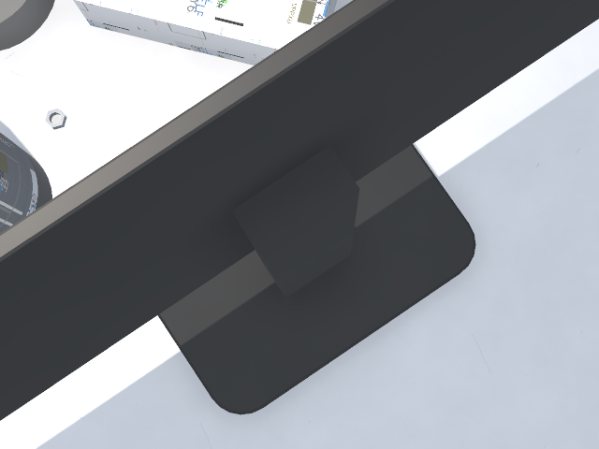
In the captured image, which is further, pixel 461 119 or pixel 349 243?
pixel 461 119

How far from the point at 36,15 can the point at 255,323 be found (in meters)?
0.276

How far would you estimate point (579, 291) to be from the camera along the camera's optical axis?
777 millimetres

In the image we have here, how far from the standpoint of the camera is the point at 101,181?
35.9 centimetres

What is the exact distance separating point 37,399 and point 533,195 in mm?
384

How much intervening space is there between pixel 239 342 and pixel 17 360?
0.262 meters

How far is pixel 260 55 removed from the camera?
77.6 cm

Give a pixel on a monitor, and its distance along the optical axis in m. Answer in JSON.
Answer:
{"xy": [280, 198], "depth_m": 0.509}

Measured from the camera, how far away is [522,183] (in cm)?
78.9

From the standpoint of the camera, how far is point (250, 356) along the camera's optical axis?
76.7cm

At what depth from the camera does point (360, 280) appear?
772 millimetres

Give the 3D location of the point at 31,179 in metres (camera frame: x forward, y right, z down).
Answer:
(0.743, -0.182, -0.031)

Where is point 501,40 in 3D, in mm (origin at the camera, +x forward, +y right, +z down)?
(550, 101, -93)

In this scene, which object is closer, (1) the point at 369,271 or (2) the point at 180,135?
(2) the point at 180,135

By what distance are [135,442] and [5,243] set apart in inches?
17.32

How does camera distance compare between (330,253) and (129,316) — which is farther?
(330,253)

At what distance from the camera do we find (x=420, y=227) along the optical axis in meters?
0.776

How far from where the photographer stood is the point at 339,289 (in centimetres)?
77.2
